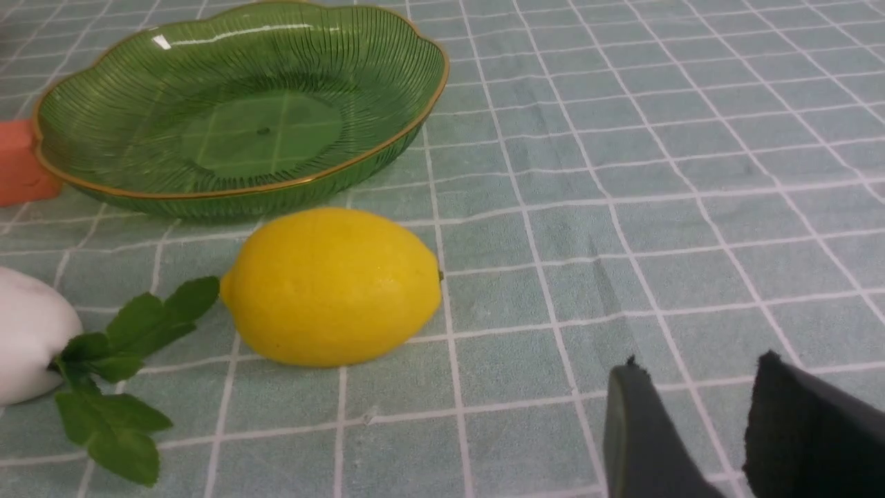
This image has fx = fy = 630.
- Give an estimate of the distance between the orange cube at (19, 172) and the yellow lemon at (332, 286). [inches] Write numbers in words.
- ten inches
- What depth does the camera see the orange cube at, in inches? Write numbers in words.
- fourteen inches
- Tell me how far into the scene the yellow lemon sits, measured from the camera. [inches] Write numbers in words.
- nine inches
